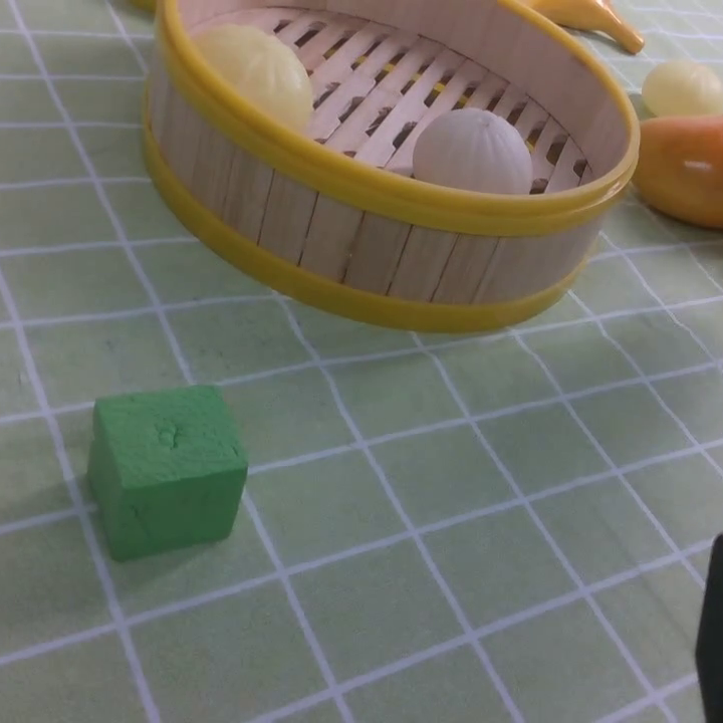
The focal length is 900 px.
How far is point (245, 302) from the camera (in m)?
0.351
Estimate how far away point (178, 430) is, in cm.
25.7
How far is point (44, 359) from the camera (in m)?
0.302
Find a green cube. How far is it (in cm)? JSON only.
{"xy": [169, 455], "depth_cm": 25.0}
